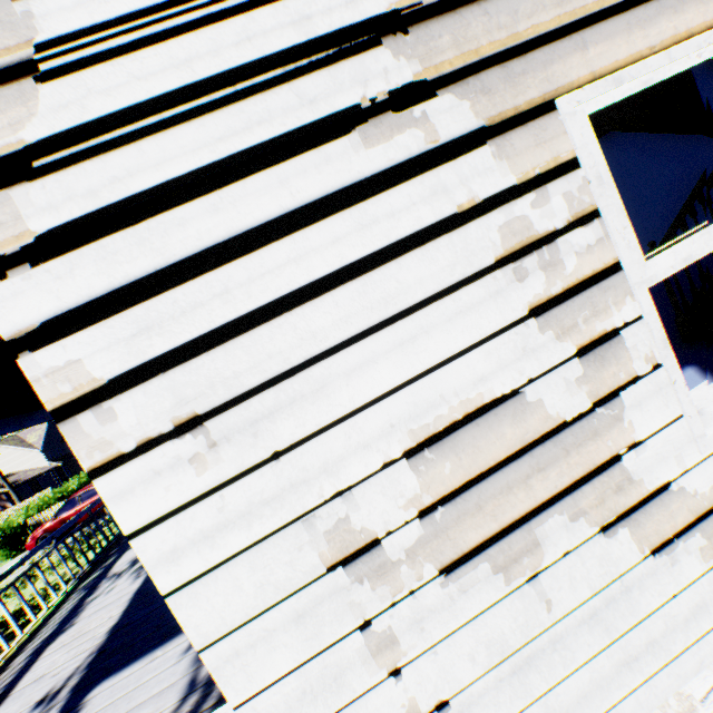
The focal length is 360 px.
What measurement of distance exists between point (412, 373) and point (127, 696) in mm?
4337

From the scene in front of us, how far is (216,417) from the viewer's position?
3.91 ft

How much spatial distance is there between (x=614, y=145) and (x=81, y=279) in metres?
11.7

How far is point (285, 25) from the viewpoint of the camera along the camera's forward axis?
120 cm

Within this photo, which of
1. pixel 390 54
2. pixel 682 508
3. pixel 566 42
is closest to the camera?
pixel 390 54

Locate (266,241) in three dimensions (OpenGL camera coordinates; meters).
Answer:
(-0.30, 0.39, -1.21)

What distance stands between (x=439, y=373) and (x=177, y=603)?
1187 millimetres

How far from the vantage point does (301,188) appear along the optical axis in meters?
1.22

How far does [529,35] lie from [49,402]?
213 centimetres

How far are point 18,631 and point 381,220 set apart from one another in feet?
26.9

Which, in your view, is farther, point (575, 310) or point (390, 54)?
point (575, 310)

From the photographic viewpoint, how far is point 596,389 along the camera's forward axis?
145 centimetres

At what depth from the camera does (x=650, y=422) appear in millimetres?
1502

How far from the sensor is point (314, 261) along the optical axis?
4.06 ft

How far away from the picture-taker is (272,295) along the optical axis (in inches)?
47.8

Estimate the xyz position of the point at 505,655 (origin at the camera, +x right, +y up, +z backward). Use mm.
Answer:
(587, -1181, -1407)

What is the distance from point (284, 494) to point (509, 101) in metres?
1.67

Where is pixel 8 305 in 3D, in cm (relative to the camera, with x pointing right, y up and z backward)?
(-105, 15, -108)

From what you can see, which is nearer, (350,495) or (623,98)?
(350,495)

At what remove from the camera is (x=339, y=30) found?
48.5 inches

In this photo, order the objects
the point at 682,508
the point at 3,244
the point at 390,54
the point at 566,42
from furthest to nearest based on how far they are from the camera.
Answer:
the point at 682,508
the point at 566,42
the point at 390,54
the point at 3,244

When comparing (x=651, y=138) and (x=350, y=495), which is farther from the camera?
(x=651, y=138)

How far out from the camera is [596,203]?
1.43 metres
